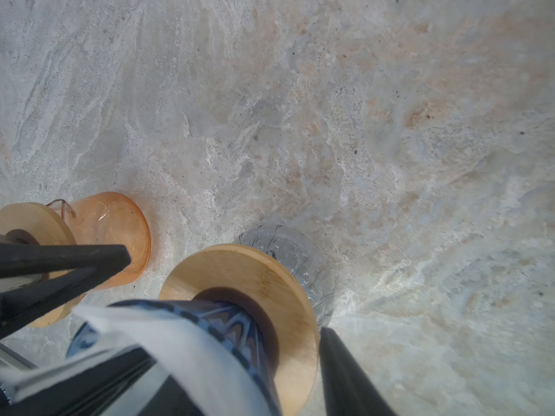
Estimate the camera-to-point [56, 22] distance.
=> 27.9 cm
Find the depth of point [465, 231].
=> 19.1 cm
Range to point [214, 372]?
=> 6.9 cm
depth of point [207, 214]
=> 24.9 cm
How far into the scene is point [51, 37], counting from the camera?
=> 28.3 cm
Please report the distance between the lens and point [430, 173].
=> 19.3 cm
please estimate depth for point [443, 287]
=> 19.9 cm
